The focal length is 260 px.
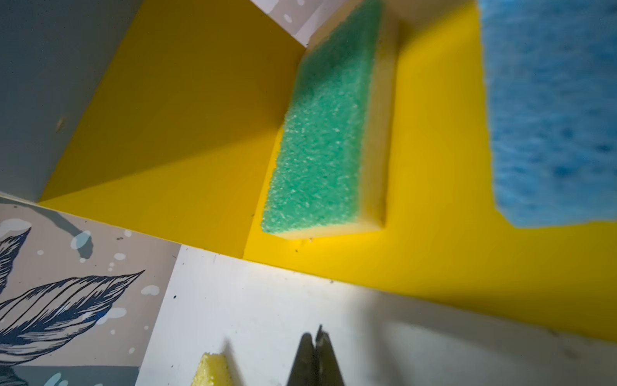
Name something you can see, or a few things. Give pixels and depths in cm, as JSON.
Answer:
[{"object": "green sponge", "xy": [326, 128], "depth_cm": 12.6}, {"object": "blue sponge", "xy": [588, 88], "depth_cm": 5.4}]

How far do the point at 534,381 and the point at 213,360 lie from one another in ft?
0.616

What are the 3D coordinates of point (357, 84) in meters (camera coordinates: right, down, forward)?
(0.022, -0.046, 0.117)

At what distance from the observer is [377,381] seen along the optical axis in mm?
97

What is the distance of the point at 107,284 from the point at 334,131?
0.505m

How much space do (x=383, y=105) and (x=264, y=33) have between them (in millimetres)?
169

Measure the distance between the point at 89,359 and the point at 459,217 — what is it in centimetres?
56.4

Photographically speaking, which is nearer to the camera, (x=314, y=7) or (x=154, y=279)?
(x=314, y=7)

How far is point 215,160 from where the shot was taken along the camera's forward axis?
196mm

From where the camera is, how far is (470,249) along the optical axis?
0.079 meters

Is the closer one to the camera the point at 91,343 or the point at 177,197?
the point at 177,197

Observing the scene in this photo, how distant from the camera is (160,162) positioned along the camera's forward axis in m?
0.174

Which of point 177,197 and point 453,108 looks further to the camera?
point 177,197

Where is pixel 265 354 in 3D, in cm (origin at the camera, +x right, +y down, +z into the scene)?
(-2.6, 9.2, 15.9)

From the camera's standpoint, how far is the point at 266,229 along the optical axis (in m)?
0.142

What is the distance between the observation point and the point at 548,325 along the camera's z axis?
6.3 centimetres

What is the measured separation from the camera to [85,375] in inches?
16.07

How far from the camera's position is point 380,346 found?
10.1cm
